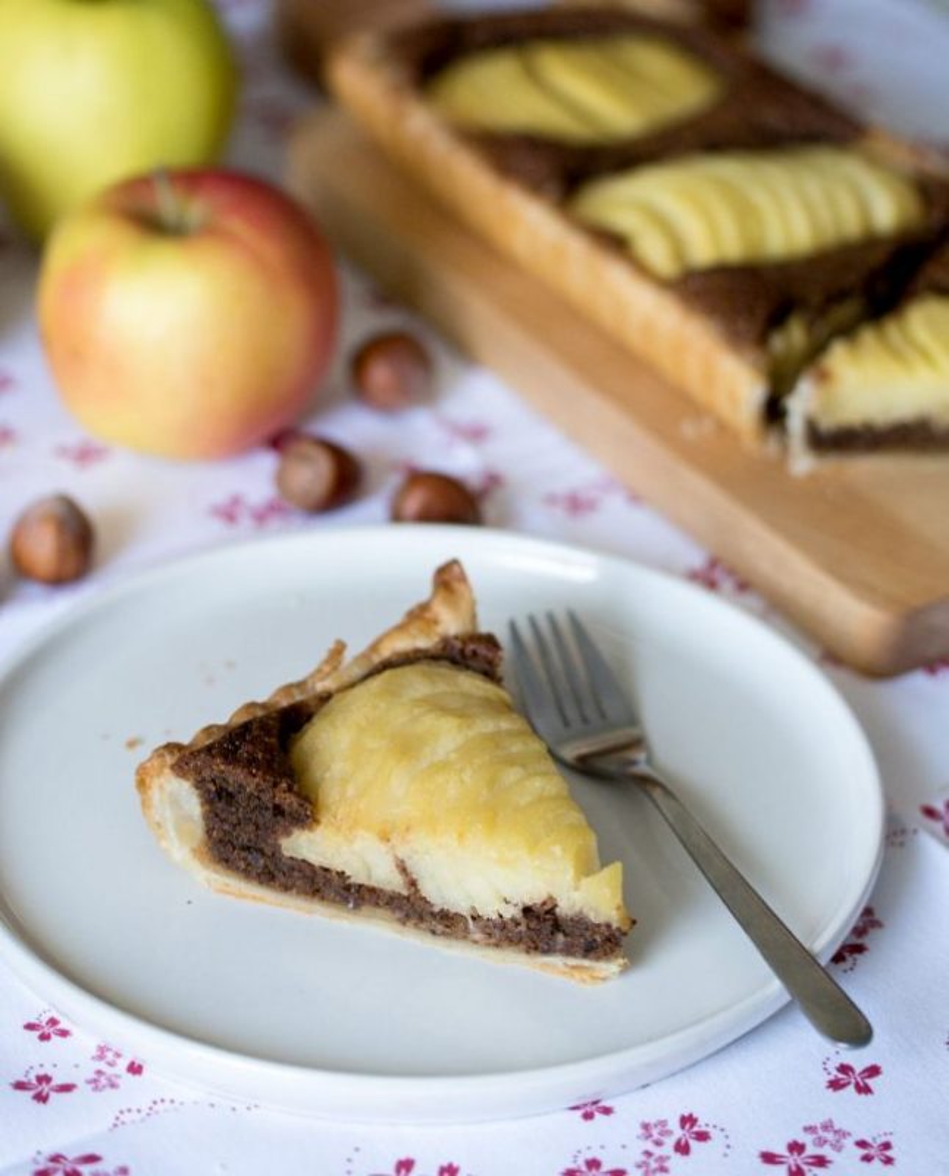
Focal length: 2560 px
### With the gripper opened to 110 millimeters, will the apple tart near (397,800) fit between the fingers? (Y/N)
Y

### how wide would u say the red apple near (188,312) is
77 millimeters

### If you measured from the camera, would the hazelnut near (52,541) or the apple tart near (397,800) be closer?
The apple tart

